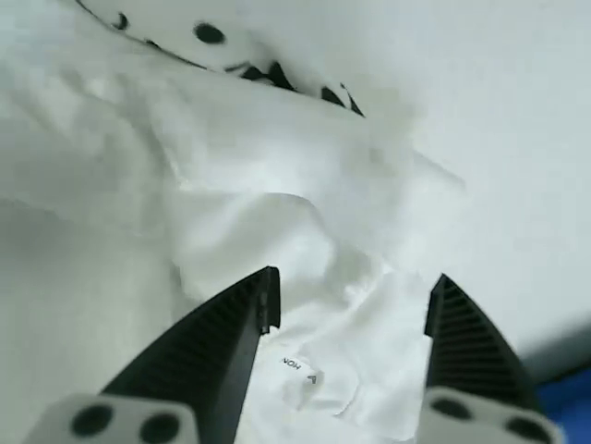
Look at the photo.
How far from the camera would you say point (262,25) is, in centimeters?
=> That's 17.7 cm.
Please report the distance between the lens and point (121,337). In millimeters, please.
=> It's 214 mm away.
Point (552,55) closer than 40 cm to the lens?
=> yes
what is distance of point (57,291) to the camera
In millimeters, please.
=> About 207 mm.
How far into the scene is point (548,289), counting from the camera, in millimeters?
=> About 217 mm.
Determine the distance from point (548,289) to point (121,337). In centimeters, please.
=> approx 22.1 cm
